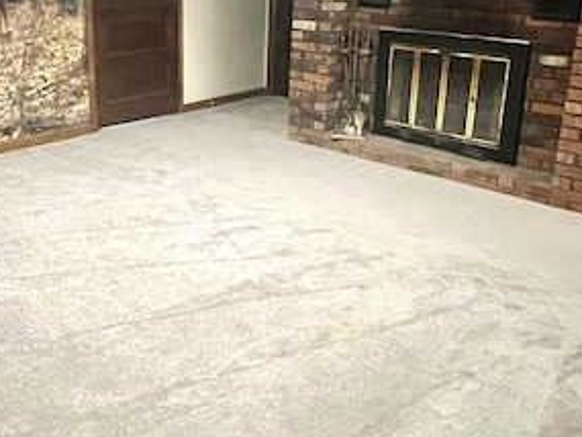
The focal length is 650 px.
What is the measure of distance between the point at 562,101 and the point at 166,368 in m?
2.98

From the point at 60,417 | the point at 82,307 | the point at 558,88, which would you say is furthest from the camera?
the point at 558,88

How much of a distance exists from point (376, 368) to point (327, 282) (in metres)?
0.60

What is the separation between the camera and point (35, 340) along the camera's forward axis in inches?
94.2

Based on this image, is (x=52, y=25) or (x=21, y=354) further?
(x=52, y=25)

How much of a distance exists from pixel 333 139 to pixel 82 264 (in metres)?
2.41

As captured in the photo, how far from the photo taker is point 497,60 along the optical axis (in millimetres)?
4112

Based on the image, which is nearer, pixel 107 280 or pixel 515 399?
pixel 515 399

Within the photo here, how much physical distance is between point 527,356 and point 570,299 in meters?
0.55

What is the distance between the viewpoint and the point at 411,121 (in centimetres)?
460

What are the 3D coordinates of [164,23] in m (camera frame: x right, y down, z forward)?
(-1.09, -1.67, 5.30)

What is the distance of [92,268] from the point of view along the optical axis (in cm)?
291

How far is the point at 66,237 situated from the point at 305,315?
1.31 m

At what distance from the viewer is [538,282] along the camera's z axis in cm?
305

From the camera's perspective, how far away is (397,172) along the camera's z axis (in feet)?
14.6

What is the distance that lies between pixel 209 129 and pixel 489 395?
3493mm

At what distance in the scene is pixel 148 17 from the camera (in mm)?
5160

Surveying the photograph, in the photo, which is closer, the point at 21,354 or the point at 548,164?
the point at 21,354

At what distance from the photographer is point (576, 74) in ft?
12.2

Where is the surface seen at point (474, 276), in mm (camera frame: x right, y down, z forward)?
(810, 242, 3060)

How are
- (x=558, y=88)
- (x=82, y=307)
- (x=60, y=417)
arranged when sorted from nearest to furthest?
(x=60, y=417) → (x=82, y=307) → (x=558, y=88)

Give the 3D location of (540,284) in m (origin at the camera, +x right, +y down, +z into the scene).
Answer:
(1.08, 0.27, 3.03)

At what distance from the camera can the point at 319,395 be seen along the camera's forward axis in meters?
2.23
